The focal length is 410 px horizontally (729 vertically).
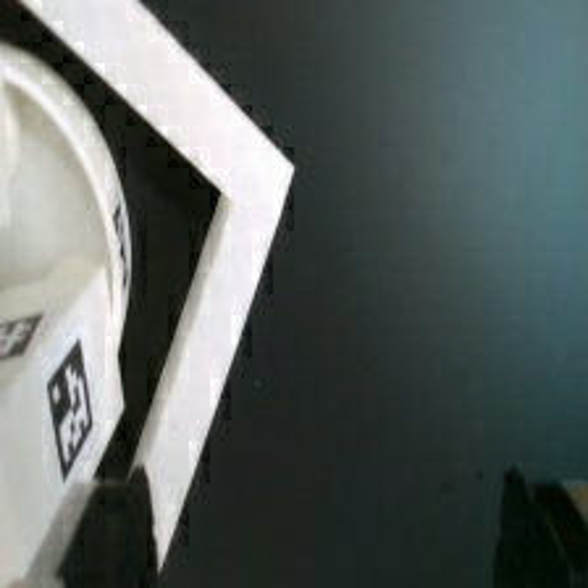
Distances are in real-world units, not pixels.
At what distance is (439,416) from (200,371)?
0.158 meters

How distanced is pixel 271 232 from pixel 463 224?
0.411 feet

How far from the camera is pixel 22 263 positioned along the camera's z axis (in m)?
0.177

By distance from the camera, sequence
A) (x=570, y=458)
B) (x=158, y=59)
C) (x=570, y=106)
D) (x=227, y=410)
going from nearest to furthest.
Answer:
(x=158, y=59)
(x=227, y=410)
(x=570, y=106)
(x=570, y=458)

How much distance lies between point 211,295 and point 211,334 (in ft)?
0.033

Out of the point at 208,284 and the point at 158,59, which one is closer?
the point at 158,59

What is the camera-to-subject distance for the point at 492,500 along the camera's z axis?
11.40 inches

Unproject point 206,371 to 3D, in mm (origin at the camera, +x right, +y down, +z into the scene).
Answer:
(-41, 20, 183)

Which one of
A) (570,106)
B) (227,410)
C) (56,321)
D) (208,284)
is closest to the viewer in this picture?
(56,321)

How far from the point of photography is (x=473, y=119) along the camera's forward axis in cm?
23.3

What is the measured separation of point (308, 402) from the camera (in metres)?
0.236

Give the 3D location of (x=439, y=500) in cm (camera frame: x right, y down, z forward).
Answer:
(9.4, 7.9, 27.6)

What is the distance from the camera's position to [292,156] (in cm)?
20.9

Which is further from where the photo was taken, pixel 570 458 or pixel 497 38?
pixel 570 458

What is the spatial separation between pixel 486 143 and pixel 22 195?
9.19 inches

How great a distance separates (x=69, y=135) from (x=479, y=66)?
0.664ft

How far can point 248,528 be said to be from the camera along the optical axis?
0.788 feet

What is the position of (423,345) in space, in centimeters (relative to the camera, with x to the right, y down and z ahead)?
(7.6, 1.9, 25.1)

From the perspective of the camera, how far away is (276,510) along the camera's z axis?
0.243 metres

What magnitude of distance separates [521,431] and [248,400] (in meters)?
0.191

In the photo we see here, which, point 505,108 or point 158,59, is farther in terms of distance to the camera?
point 505,108

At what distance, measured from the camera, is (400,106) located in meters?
0.220

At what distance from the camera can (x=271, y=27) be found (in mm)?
195
